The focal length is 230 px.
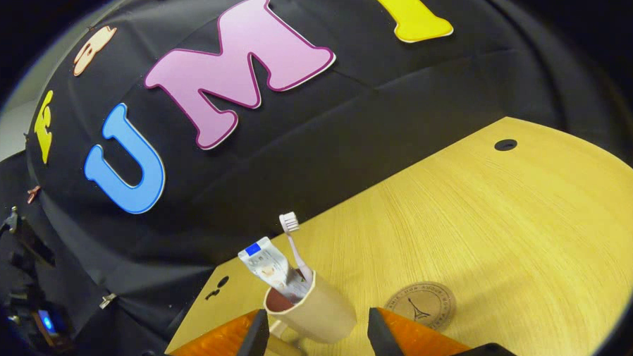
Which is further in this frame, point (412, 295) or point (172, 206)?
point (172, 206)

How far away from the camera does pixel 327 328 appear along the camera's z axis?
21.0 cm

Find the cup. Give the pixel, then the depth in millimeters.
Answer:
[313, 310], 207 millimeters

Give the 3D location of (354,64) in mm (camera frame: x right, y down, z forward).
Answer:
(84, -284, 433)

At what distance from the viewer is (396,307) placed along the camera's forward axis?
21.9cm

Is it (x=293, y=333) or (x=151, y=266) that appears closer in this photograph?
(x=293, y=333)

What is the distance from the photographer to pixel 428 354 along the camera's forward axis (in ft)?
0.201

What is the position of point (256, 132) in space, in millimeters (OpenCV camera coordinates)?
(-132, -118, 490)

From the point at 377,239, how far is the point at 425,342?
0.300m

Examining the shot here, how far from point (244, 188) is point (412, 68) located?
52.4 cm

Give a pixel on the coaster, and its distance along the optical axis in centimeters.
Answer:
[419, 304], 20.3 centimeters

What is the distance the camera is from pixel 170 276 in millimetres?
612

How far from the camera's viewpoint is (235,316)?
14.47 inches

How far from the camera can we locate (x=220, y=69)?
1.358ft

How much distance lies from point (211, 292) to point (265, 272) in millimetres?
466

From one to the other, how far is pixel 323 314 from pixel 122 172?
66.0 cm

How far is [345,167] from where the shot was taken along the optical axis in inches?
21.13

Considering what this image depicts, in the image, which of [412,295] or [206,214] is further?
[206,214]

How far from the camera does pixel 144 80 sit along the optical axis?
0.387 m
